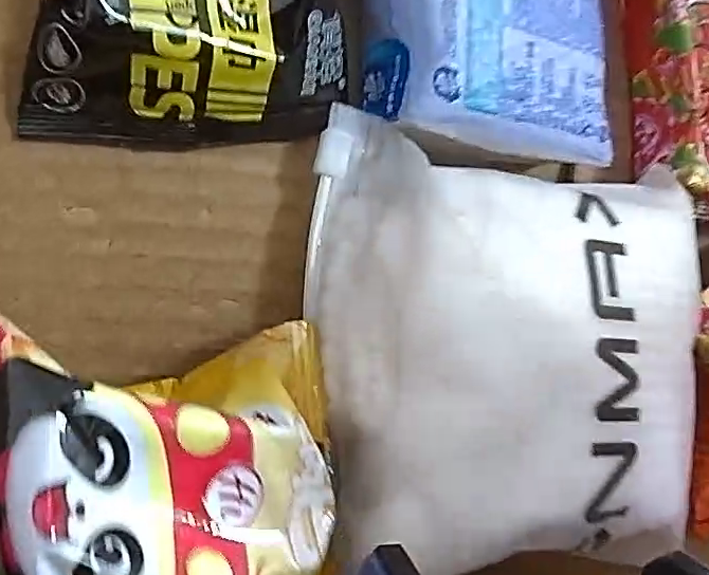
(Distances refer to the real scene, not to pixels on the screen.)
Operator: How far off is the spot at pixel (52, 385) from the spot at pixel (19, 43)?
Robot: ~8.2 centimeters
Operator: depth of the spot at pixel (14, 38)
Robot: ~11.5 centimeters
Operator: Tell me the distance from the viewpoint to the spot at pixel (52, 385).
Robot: ~7.5 centimeters
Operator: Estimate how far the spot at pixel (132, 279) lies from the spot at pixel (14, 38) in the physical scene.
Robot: ~5.8 centimeters
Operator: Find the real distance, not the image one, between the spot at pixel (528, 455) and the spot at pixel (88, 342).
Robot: ~9.4 centimeters
